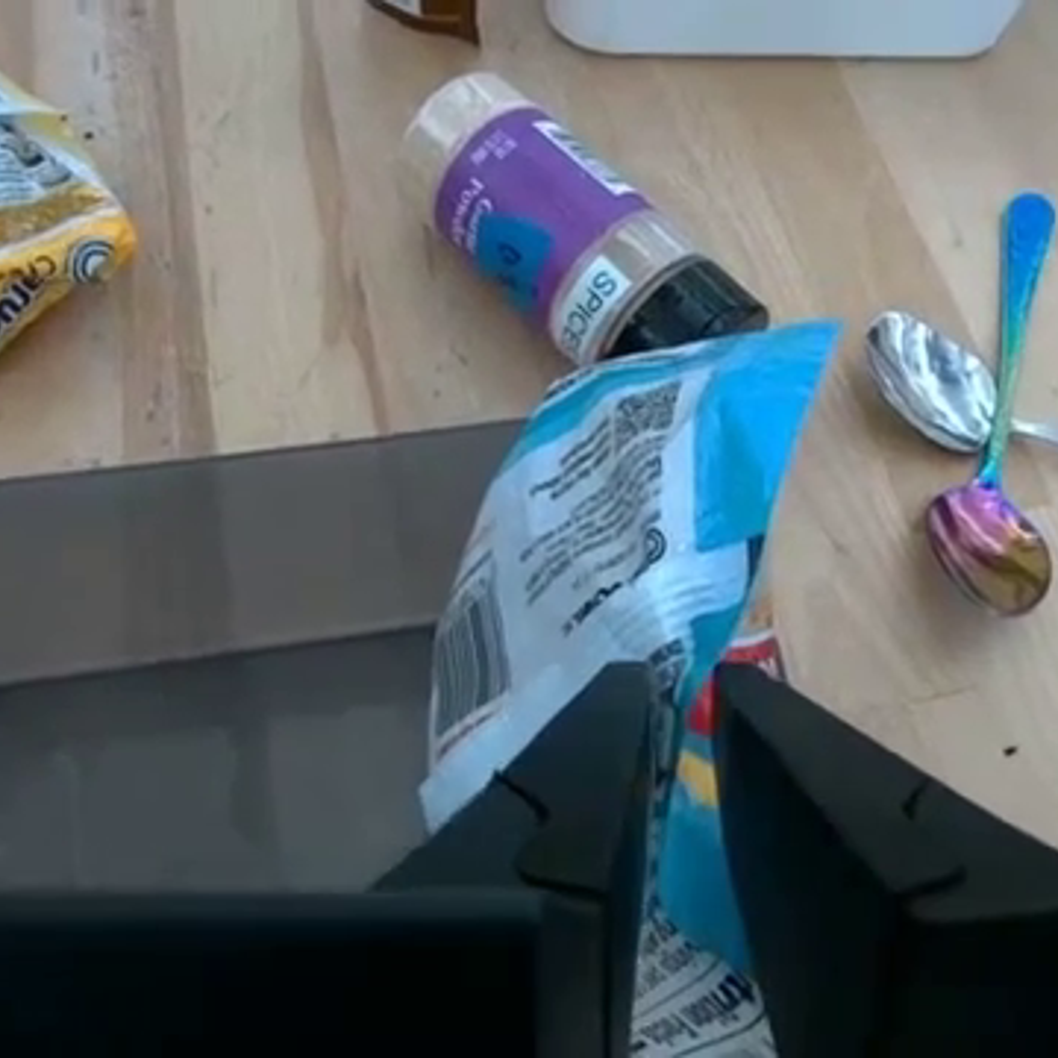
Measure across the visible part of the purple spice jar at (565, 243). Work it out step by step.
Physical size ≈ 4.5 cm
Endpoints: (513, 301), (624, 180)
Size in the image = √((624 - 513)² + (301 - 180)²) = 164 px
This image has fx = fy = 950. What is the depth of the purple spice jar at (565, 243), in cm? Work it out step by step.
Depth = focal length × physical size / size in the image = 950 × 4.5 / 164 = 26.1 cm
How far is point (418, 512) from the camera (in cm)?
25.7
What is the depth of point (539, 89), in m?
0.333
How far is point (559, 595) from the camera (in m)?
0.127
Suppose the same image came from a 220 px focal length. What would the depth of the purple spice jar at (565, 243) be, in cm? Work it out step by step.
Depth = focal length × physical size / size in the image = 220 × 4.5 / 164 = 6.0 cm
